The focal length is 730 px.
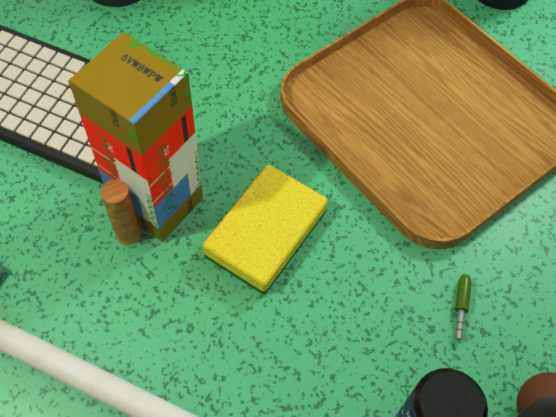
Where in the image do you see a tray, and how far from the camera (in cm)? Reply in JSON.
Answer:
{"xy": [431, 119], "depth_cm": 80.1}

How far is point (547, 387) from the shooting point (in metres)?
0.61

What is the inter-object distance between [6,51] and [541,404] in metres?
0.65

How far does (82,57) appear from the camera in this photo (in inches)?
32.10

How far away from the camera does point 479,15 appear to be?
0.88m

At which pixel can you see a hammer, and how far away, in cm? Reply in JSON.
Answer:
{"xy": [25, 347], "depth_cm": 63.7}

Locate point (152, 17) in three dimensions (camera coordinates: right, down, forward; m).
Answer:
(-0.149, -0.227, 0.866)

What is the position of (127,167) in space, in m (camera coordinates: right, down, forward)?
(-0.130, -0.035, 0.626)

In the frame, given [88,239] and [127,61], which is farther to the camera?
[88,239]

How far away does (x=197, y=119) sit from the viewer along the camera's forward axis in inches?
31.30

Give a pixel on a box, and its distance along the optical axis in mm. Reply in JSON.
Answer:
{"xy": [141, 130], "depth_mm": 562}

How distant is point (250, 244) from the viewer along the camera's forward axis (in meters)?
0.69

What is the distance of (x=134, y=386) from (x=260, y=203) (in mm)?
211

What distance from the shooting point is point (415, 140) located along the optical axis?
786mm

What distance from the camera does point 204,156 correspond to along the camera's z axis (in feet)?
2.53

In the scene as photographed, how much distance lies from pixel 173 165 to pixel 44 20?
0.34 metres

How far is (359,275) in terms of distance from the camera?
71.0 centimetres

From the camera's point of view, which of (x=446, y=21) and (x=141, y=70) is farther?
(x=446, y=21)

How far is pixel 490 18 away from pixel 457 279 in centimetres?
35.1
